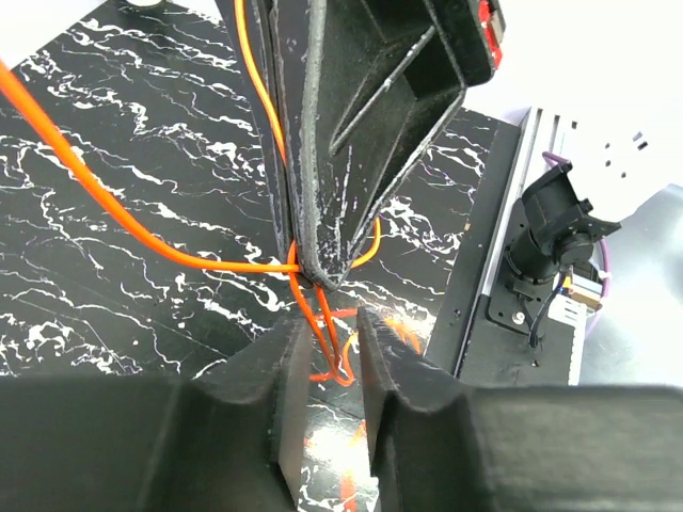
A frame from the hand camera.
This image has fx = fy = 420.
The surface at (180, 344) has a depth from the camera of 0.44 m.
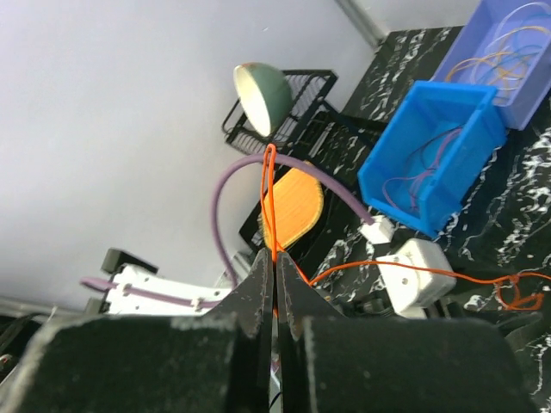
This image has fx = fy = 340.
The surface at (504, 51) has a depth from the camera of 0.63 m.
